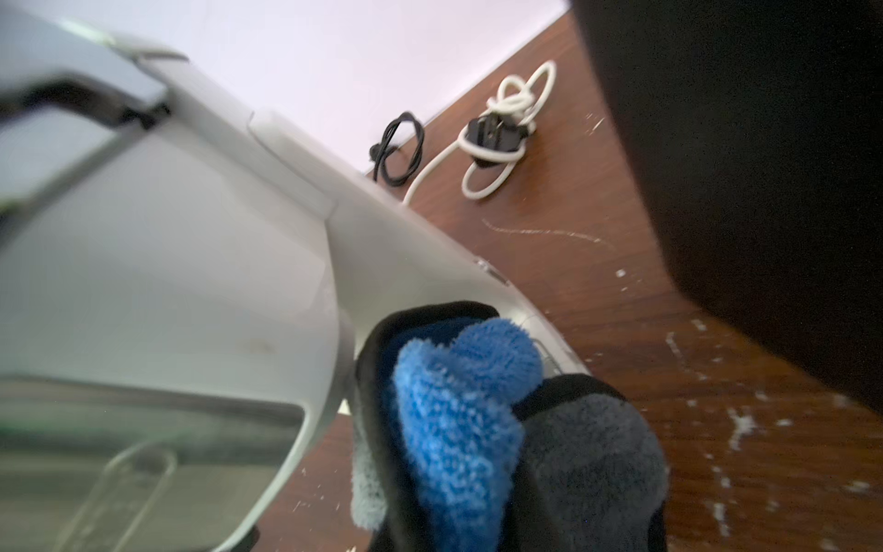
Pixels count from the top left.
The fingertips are 11.3 cm off the table.
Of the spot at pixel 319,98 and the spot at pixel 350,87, the spot at pixel 319,98 is higher.
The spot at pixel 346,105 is 9.8 cm above the table.
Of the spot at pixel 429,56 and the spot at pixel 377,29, the spot at pixel 429,56 is lower.
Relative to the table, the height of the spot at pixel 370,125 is 4.8 cm.
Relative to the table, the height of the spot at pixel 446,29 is 6.4 cm.
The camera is 19.2 cm above the table.
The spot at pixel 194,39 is 30.3 cm above the table.
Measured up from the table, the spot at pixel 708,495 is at 0.0 cm.
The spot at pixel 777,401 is 0.0 cm above the table.
